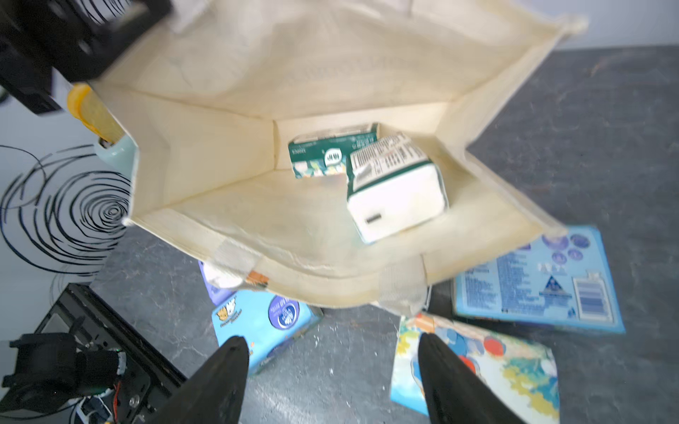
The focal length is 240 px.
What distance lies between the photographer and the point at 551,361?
0.22m

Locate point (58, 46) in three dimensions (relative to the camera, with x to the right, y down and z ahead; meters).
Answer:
(-0.181, -0.102, 0.156)

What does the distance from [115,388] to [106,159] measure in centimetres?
39.0

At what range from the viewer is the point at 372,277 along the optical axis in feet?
0.69

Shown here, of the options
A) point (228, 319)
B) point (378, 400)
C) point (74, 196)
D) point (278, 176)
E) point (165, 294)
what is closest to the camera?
point (378, 400)

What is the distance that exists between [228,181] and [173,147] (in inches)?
3.39

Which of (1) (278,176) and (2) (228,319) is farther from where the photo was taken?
(1) (278,176)

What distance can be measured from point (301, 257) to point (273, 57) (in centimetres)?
19.8

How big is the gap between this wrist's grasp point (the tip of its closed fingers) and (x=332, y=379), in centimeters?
27.7

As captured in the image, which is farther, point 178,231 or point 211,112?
point 211,112

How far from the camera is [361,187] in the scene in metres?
0.24

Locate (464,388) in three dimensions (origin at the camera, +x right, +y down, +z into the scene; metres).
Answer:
(0.037, 0.046, 0.066)

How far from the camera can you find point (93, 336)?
483mm

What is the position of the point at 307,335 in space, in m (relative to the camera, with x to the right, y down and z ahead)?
(-0.037, 0.174, 0.356)

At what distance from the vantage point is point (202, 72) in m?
0.24

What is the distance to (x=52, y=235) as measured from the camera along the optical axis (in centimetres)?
55.4

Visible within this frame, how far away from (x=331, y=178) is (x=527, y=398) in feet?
1.09

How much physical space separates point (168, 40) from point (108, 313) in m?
0.58

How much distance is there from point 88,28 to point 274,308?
305mm

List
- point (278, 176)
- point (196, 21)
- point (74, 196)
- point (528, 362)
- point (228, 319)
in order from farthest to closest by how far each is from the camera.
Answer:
1. point (74, 196)
2. point (278, 176)
3. point (228, 319)
4. point (528, 362)
5. point (196, 21)

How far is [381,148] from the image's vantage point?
296 millimetres

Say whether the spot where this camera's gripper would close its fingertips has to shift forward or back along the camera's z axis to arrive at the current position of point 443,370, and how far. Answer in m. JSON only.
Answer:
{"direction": "back", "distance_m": 0.020}

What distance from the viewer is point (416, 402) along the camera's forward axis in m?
0.24

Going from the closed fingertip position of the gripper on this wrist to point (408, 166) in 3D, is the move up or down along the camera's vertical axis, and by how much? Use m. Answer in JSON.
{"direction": "up", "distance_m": 0.090}

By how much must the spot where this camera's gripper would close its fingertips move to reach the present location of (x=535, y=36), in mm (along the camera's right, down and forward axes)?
(99, -131, 21)

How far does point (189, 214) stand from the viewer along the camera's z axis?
0.24 m
